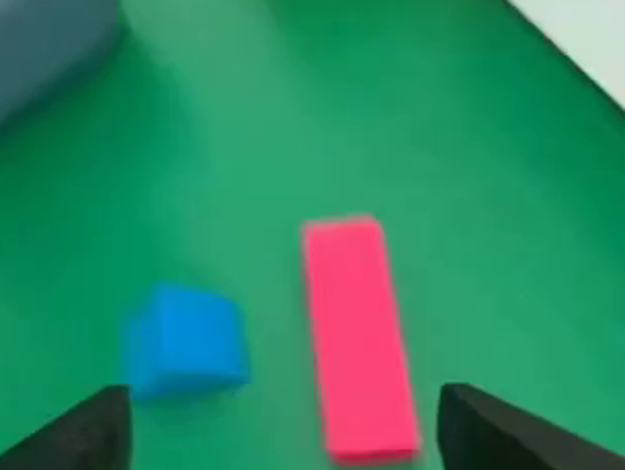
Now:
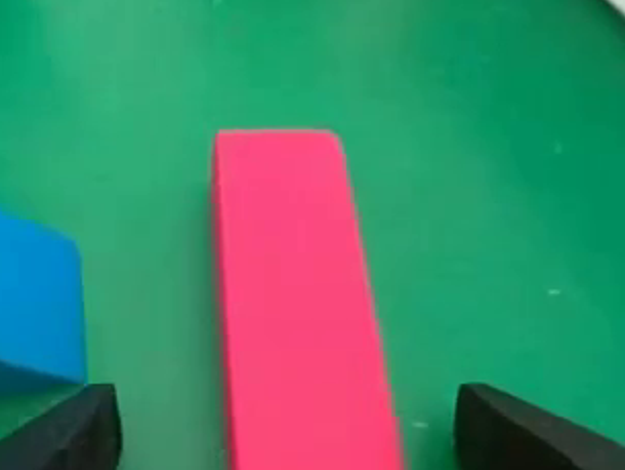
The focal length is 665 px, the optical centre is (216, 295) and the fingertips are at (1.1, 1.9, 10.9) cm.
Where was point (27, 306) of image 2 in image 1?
[215, 341]
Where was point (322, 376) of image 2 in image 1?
[370, 368]
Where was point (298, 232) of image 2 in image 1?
[357, 289]
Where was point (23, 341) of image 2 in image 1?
[215, 360]
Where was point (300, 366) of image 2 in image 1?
[358, 363]
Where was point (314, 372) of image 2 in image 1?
[366, 366]
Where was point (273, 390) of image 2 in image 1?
[345, 376]
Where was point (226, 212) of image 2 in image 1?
[311, 277]
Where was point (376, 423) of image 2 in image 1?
[399, 392]
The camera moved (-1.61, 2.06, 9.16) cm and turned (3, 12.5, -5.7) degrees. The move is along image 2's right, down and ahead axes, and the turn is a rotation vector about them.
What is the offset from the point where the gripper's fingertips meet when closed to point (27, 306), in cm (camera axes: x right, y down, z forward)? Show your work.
In image 1: (215, 341)
Lens distortion: small
With the camera's turn undone = (215, 341) rotated by (-3, -12.5, 5.7) degrees = (61, 370)
Parallax in y = 370 - 306 = 64 px
Pixels from centre = 370 - 295 = 75 px
Depth = (focal length × move down - pixels from centre × move ahead) / parallax = (665 × 2.06 - 75 × 9.16) / 64 = (1369.9 - 687) / 64 = 682.9 / 64 = 10.7 cm
Right of the camera = (x - centre x) × depth / focal length = (27 - 216) × 10.7 / 665 = -3.0 cm
Down from the camera = (y - centre y) × depth / focal length = (306 - 295) × 10.7 / 665 = 0.2 cm
From the fingertips = (right, down, depth) - fingertips = (-3.0, 0.2, 10.7) - (1.1, 1.9, 10.9) = (-4.1, -1.7, -0.2) cm
If I closed now, would that point be between the fingertips? maybe
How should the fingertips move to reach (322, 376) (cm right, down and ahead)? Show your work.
In image 1: (370, 368)
Lens distortion: small
With the camera's turn undone = (370, 368) rotated by (-3, -12.5, 5.7) degrees = (214, 409)
Parallax in x = 214 - 322 = -108 px
Pixels from centre = 214 - 216 = -2 px
Depth = (focal length × move right - pixels from centre × move ahead) / parallax = (665 × (-1.61) - (-2) × 9.16) / (-108) = (-1070.65 - (-18.32)) / (-108) = -1052.33 / (-108) = 9.7 cm
Right of the camera = (x - centre x) × depth / focal length = (322 - 216) × 9.7 / 665 = 1.5 cm
Down from the camera = (y - centre y) × depth / focal length = (376 - 295) × 9.7 / 665 = 1.2 cm
From the fingertips = (right, down, depth) - fingertips = (1.5, 1.2, 9.7) - (1.1, 1.9, 10.9) = (0.4, -0.7, -1.2) cm
If I closed now, would that point be between the fingertips? maybe
